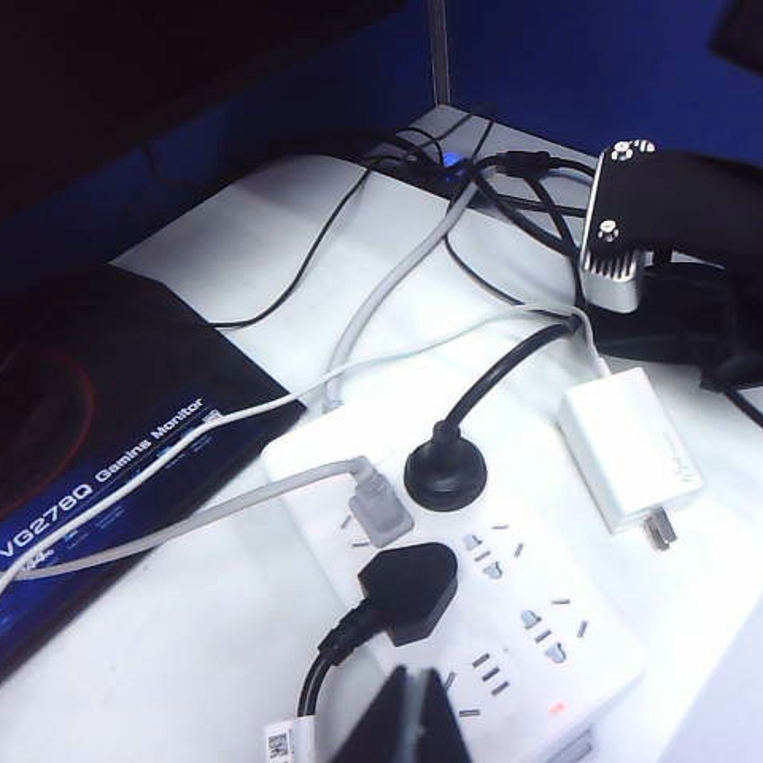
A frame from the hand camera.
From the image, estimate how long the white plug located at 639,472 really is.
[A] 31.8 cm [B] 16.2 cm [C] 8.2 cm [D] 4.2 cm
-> [C]
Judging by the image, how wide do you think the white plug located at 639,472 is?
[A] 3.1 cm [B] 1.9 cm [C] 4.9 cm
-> [C]
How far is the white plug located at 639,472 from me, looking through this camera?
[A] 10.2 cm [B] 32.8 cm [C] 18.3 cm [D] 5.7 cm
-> [B]
